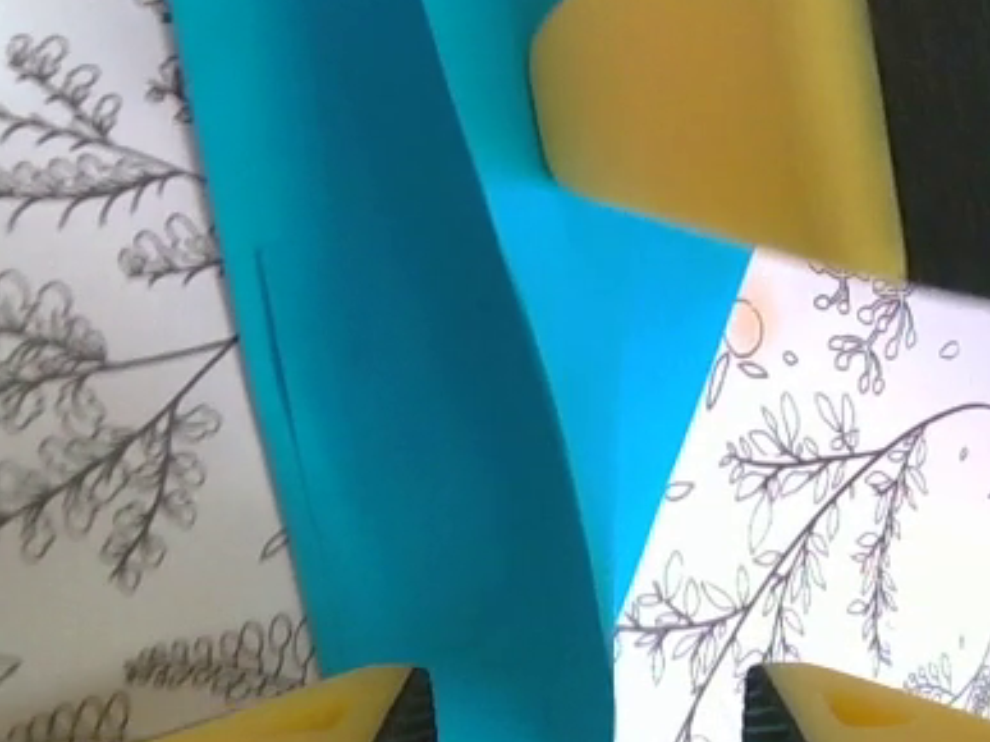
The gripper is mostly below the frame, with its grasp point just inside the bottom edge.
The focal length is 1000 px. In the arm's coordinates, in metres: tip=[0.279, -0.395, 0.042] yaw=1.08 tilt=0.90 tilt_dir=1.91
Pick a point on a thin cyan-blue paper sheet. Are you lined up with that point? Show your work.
Thin cyan-blue paper sheet: pixel (479, 346)
Going straight down, the gripper lands at: (457, 677)
Error right in the picture ≈ -0.002 m
Error up in the picture ≈ 0.036 m
Picture right, in the arm's axes = (cos(yaw), sin(yaw)) = (cos(1.08), sin(1.08)) = (0.471, 0.882)
Picture up, in the arm's axes = (-sin(yaw), cos(yaw)) = (-0.882, 0.471)
Move = error right × picture right + error up × picture up = -0.002 × (0.471, 0.882) + 0.036 × (-0.882, 0.471) = (-0.033, 0.015) m
Goal = tip + move = (0.279, -0.395) + (-0.033, 0.015) = (0.246, -0.380) m
Length of the move = √((-0.033)² + 0.015²) = 0.036 m
Lined up (within 0.02 m)? 0.036 ≥ 0.02, so no
